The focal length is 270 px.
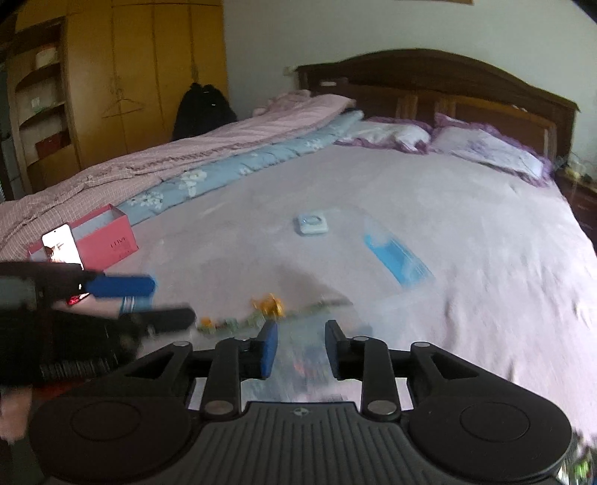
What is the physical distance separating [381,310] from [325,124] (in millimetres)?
1416

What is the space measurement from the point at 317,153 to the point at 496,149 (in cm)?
102.1

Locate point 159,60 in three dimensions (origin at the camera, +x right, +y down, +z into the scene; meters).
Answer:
(-1.239, -1.749, 1.714)

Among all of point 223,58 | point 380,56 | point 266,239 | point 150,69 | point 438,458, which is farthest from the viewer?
point 223,58

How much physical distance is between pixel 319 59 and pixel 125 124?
65.14 inches

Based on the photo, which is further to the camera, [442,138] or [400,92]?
[400,92]

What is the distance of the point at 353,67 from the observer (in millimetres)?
1652

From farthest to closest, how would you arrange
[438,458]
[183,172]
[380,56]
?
[380,56] → [183,172] → [438,458]

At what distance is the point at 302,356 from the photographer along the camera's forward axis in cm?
32.0

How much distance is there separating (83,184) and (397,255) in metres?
0.813

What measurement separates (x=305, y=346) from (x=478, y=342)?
0.800 feet

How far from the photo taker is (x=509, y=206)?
719 millimetres

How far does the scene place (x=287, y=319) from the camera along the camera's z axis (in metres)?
0.371

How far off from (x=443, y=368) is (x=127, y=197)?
88.3 centimetres

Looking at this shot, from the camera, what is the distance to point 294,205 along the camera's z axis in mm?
744

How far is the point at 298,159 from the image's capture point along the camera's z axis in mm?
1169

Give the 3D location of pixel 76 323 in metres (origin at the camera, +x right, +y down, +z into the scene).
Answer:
(-0.107, 0.030, 0.097)

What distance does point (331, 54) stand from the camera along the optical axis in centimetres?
170.3

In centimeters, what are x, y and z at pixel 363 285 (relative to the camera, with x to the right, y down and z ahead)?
(10.1, 4.0, 44.9)

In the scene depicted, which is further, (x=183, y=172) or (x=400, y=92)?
(x=400, y=92)

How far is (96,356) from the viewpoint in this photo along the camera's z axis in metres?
0.097

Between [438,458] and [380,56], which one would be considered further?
[380,56]

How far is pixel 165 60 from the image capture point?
1.751 metres
